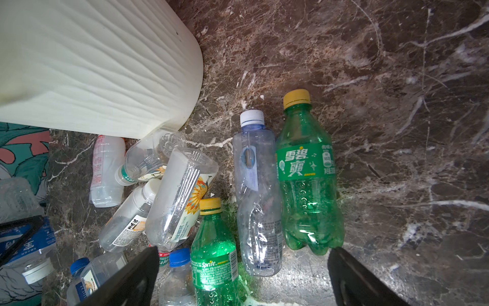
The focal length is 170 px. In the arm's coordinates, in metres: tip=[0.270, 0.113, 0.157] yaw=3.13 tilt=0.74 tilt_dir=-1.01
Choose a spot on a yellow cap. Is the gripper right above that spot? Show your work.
Yellow cap: pixel (296, 97)
Spot straight below the gripper: (284, 220)
Offset right in the image: about 0.017 m
Offset up in the image: about 0.126 m
Image right, in the arm's axes = (cos(yaw), sin(yaw)) = (cos(3.13), sin(3.13)) = (-1.000, 0.012)
Image up, in the arm's axes = (-sin(yaw), cos(yaw)) = (-0.012, -1.000)
Move = offset right * image right + offset up * image up = 0.017 * (-1.000, 0.012) + 0.126 * (-0.012, -1.000) = (-0.019, -0.126) m
Target = tip + move = (0.270, 0.113) + (-0.019, -0.126) = (0.251, -0.013) m
Distance to move = sqrt((-0.019)^2 + (-0.126)^2) = 0.127 m
Lined up (within 0.02 m)? 0.127 >= 0.02, so no
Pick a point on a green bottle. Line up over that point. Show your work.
Green bottle: pixel (313, 225)
Spot straight below the gripper: (284, 220)
Offset right in the image: about 0.029 m
Offset up in the image: about -0.001 m
Image right, in the arm's axes = (cos(yaw), sin(yaw)) = (cos(3.13), sin(3.13)) = (-1.000, 0.012)
Image up, in the arm's axes = (-sin(yaw), cos(yaw)) = (-0.012, -1.000)
Move = offset right * image right + offset up * image up = 0.029 * (-1.000, 0.012) + (-0.001) * (-0.012, -1.000) = (-0.029, 0.001) m
Target = tip + move = (0.270, 0.113) + (-0.029, 0.001) = (0.241, 0.114) m
Distance to move = sqrt((-0.029)^2 + 0.001^2) = 0.029 m
Lined up before moving (within 0.02 m)? 0.029 >= 0.02, so no
